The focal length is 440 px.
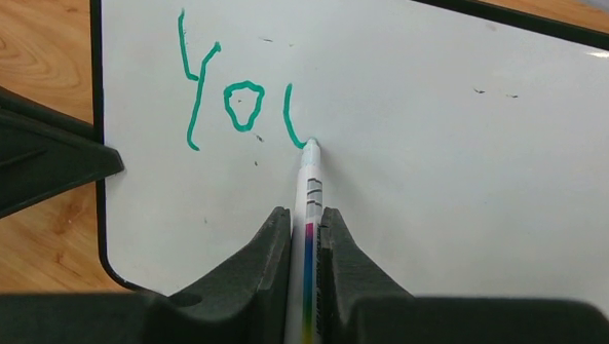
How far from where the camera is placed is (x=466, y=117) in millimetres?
174

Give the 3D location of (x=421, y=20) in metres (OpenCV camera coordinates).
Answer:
(0.046, -0.059, 0.168)

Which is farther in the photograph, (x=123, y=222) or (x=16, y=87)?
(x=16, y=87)

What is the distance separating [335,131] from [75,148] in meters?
0.14

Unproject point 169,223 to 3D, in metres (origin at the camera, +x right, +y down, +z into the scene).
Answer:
(-0.074, 0.028, 0.249)

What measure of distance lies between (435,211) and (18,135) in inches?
7.93

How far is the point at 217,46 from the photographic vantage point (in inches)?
7.67

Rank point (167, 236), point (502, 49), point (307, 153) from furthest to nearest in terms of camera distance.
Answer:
1. point (167, 236)
2. point (307, 153)
3. point (502, 49)

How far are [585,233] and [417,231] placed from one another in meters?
0.07

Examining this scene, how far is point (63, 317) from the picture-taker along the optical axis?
0.04 metres

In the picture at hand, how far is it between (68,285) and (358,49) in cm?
26.1

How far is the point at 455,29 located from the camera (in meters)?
0.17

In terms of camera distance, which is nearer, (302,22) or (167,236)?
(302,22)

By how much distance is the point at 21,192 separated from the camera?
0.23m

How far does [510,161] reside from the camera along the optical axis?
17.4cm

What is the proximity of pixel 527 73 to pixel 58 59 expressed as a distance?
1.270 feet

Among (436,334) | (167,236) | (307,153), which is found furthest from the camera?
(167,236)

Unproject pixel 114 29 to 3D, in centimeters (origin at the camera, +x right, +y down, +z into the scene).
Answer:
(-8.6, -6.5, 20.3)

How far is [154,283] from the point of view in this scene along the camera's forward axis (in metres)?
0.28

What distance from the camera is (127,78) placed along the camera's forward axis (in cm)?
21.4

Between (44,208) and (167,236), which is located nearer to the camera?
(167,236)

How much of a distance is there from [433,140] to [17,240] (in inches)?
11.92

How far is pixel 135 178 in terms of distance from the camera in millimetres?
242
